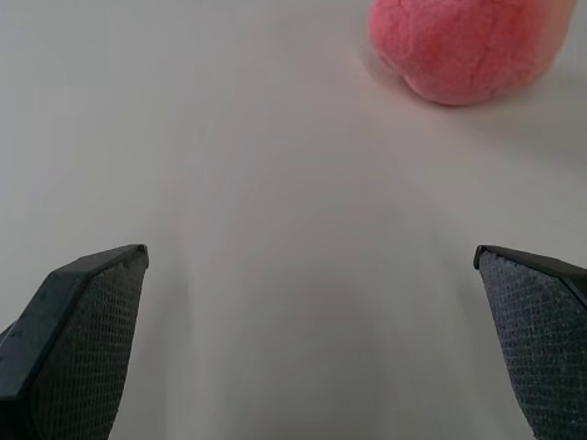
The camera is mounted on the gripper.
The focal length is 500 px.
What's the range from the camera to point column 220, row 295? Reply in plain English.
12.5 centimetres or so.
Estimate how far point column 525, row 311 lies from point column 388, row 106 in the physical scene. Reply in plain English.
The distance is about 12.2 centimetres.
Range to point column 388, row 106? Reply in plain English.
The camera is 19.2 centimetres from point column 388, row 106.
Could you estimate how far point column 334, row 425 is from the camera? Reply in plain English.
Around 10.5 centimetres.
